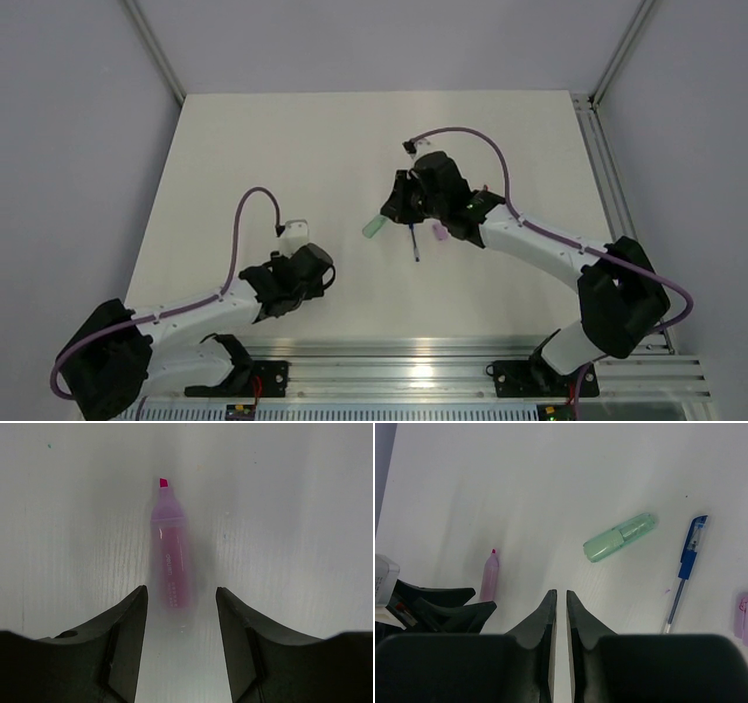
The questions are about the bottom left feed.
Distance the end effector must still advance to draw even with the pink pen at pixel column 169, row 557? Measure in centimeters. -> 2.1
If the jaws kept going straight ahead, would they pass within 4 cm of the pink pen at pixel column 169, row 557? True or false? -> true
